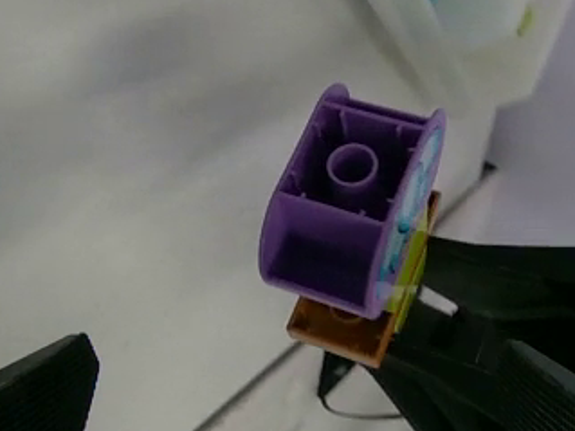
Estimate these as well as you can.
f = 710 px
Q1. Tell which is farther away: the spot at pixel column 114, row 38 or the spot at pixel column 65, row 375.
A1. spot at pixel column 114, row 38

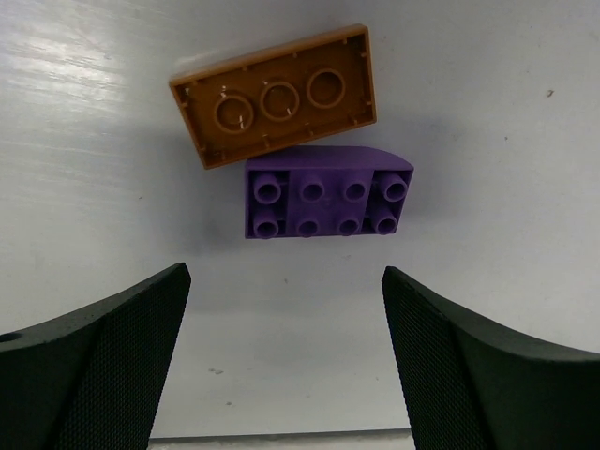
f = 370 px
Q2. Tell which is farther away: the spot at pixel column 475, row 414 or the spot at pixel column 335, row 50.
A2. spot at pixel column 335, row 50

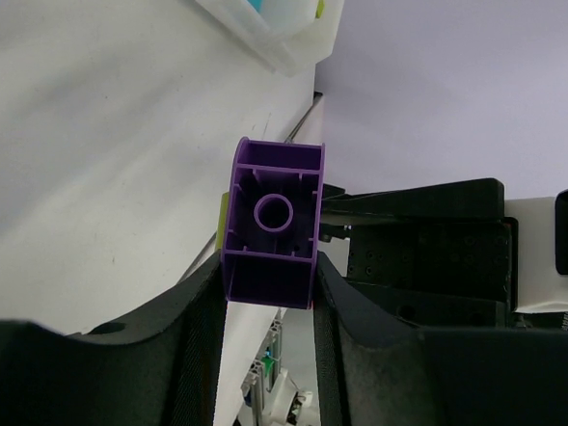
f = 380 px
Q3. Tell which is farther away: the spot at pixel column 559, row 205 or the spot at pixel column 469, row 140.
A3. spot at pixel column 469, row 140

